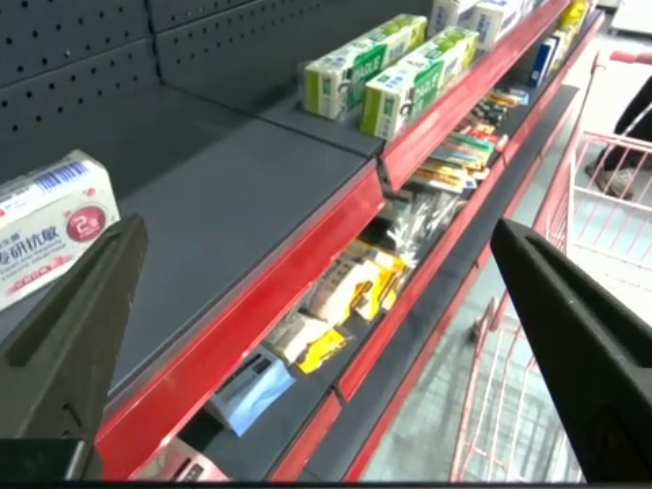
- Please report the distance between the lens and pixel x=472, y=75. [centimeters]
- 58.4 centimeters
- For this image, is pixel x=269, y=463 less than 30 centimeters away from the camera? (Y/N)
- N
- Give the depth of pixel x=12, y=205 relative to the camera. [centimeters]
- 25.4 centimeters
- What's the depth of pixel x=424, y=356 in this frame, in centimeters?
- 121.9 centimeters
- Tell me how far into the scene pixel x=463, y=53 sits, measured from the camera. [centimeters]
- 53.5 centimeters
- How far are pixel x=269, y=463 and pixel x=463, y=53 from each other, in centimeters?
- 58.5 centimeters
